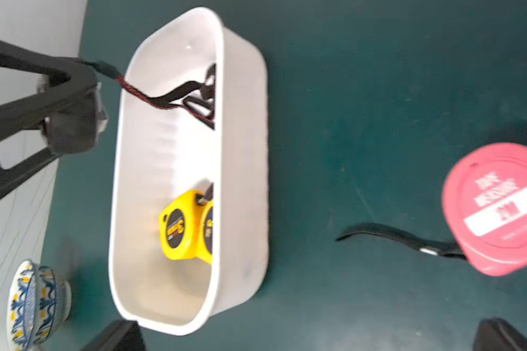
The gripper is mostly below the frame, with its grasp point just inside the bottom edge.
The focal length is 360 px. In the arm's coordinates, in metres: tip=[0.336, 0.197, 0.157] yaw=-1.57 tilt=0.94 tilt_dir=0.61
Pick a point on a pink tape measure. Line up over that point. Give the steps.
Pink tape measure: at (512, 208)
Where the gripper would land: (463, 292)
Gap right in the picture ≈ 0.034 m
Gap up in the picture ≈ 0.042 m
Picture right, in the arm's axes = (cos(yaw), sin(yaw)) = (cos(-1.57), sin(-1.57)) = (0.001, -1.000)
Picture up, in the arm's axes = (-sin(yaw), cos(yaw)) = (1.000, 0.001)
Move = gap right × picture right + gap up × picture up = 0.034 × (0.001, -1.000) + 0.042 × (1.000, 0.001) = (0.042, -0.034) m
Goal = tip + move = (0.336, 0.197) + (0.042, -0.034) = (0.378, 0.163) m
Length of the move = √(0.042² + (-0.034)²) = 0.054 m
Lined up before the move (within 0.02 m)? 0.054 ≥ 0.02, so no
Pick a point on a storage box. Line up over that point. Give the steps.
Storage box: at (245, 161)
Where the gripper would land: (463, 292)
Gap right in the picture ≈ -0.149 m
Gap up in the picture ≈ 0.086 m
Picture right, in the arm's axes = (cos(yaw), sin(yaw)) = (cos(-1.57), sin(-1.57)) = (0.001, -1.000)
Picture up, in the arm's axes = (-sin(yaw), cos(yaw)) = (1.000, 0.001)
Move = gap right × picture right + gap up × picture up = -0.149 × (0.001, -1.000) + 0.086 × (1.000, 0.001) = (0.086, 0.149) m
Goal = tip + move = (0.336, 0.197) + (0.086, 0.149) = (0.422, 0.346) m
Length of the move = √(0.086² + 0.149²) = 0.172 m
Lined up before the move (within 0.02 m)? 0.172 ≥ 0.02, so no
